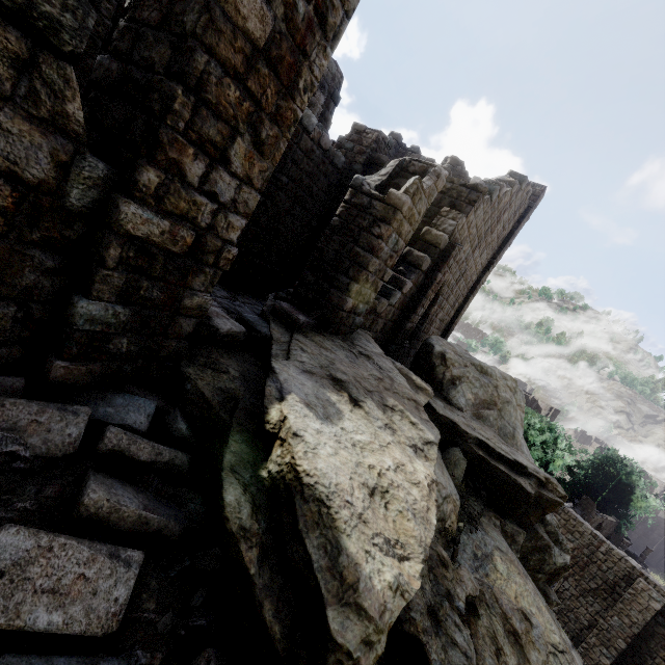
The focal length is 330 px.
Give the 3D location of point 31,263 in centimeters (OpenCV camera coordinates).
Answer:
(-254, -58, 280)

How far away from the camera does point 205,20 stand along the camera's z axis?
2.58 metres

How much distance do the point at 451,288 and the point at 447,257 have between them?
506 centimetres

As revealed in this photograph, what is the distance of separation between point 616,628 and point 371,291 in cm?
2586

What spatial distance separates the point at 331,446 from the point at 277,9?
4.09 metres

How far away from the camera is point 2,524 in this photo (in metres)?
2.28

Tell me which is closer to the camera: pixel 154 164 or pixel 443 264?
pixel 154 164

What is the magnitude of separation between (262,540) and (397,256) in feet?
21.3

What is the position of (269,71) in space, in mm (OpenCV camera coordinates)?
(-593, -2467, 3139)

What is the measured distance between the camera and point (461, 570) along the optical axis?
489 cm

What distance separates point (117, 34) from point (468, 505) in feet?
35.4

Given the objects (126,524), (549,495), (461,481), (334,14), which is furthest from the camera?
(549,495)

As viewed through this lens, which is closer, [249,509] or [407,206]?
[249,509]

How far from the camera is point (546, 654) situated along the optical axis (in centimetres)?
456

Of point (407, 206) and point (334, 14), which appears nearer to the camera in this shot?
point (334, 14)

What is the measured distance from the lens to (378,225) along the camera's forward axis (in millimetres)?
6797

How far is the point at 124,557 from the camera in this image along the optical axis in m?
2.43

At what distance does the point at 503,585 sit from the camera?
22.2 ft

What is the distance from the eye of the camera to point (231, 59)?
9.29 feet

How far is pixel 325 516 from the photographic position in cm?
270

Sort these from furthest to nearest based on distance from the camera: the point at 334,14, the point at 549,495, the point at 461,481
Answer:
the point at 549,495 > the point at 461,481 > the point at 334,14

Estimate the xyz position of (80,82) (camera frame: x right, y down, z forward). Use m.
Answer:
(-4.43, -4.39, 5.85)

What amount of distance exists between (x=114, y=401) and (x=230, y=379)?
4.33ft
